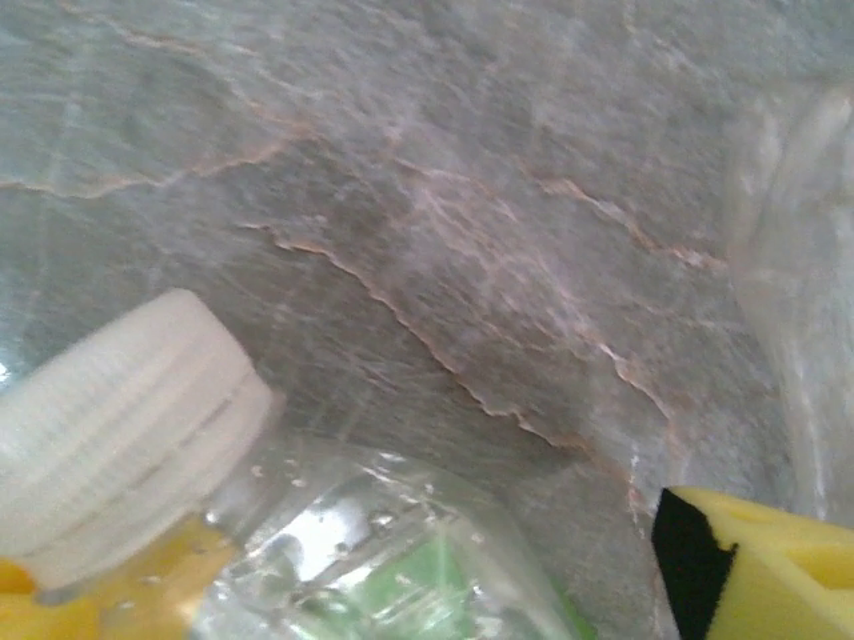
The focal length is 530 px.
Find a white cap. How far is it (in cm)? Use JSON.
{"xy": [135, 423], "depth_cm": 7.5}
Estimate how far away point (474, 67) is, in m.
0.087
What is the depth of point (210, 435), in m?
0.082
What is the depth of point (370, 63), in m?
0.084
